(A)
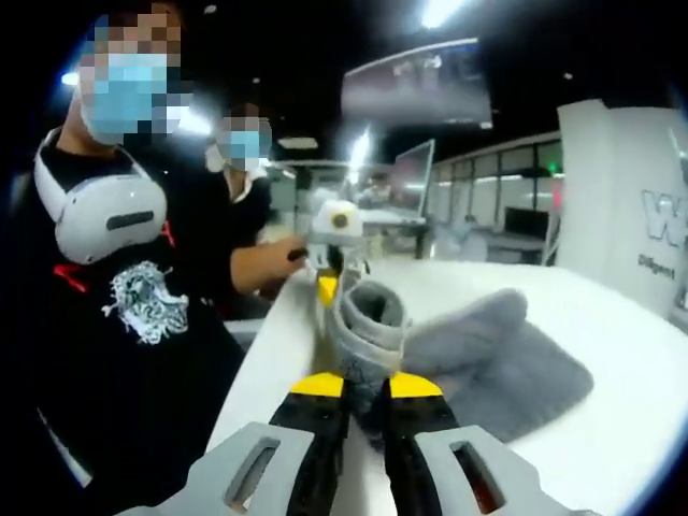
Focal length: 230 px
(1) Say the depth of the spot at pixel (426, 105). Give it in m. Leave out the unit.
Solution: 0.56
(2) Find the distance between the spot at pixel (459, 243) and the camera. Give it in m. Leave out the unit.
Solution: 2.39
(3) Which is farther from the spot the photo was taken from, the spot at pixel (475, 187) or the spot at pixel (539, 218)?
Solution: spot at pixel (475, 187)
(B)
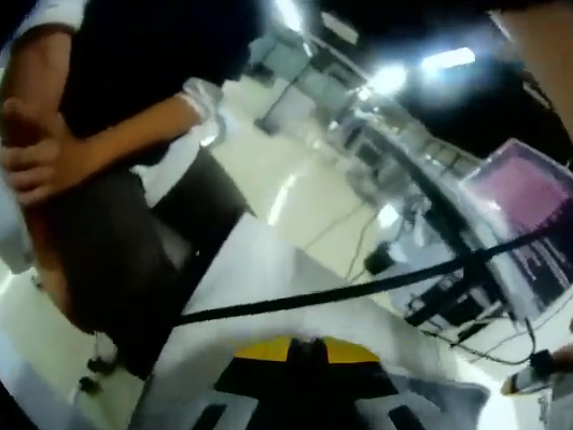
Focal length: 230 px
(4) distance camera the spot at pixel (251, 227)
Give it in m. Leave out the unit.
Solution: 0.17
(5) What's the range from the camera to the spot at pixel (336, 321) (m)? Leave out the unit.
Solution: 0.15
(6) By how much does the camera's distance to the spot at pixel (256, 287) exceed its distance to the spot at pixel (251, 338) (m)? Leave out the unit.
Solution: 0.03
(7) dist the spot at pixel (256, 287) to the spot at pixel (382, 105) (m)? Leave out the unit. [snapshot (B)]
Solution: 4.30
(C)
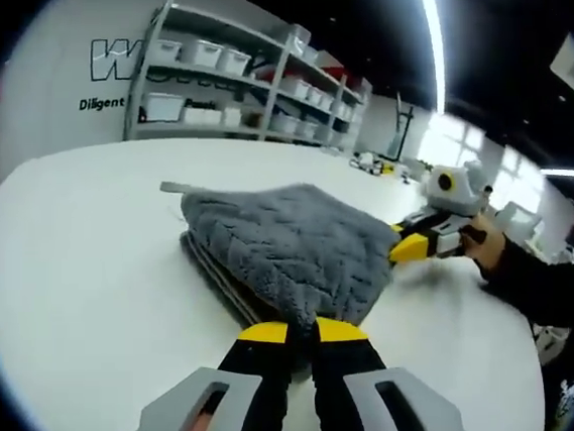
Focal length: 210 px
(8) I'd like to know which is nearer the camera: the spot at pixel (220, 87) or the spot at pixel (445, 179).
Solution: spot at pixel (445, 179)
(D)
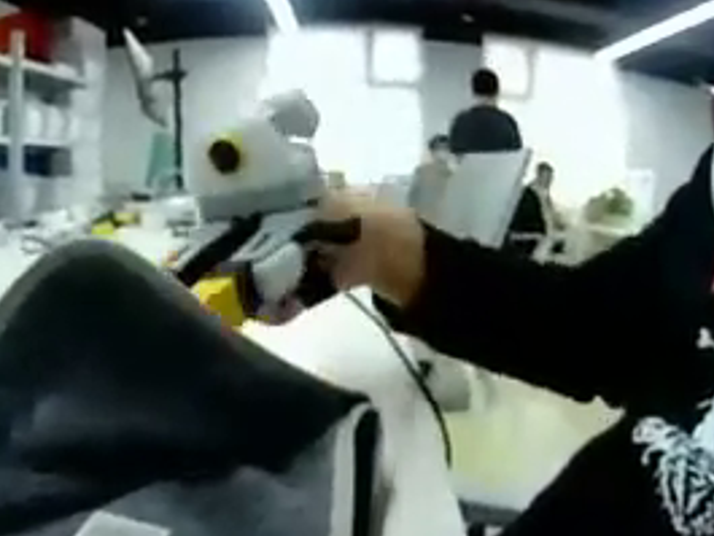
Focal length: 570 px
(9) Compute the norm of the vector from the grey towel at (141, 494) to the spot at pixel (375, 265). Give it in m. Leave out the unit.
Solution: 0.25
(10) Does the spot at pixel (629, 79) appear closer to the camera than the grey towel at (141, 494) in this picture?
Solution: No.
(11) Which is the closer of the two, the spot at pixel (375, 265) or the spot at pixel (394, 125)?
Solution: spot at pixel (375, 265)
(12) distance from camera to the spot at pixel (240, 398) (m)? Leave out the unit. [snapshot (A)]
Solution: 0.16
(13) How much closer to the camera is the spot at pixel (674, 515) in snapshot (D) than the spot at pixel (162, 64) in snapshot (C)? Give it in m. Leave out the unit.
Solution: 1.00
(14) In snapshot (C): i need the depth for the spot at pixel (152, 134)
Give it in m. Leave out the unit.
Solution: 1.91
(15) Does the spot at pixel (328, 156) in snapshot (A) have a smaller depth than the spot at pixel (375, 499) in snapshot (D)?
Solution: No.
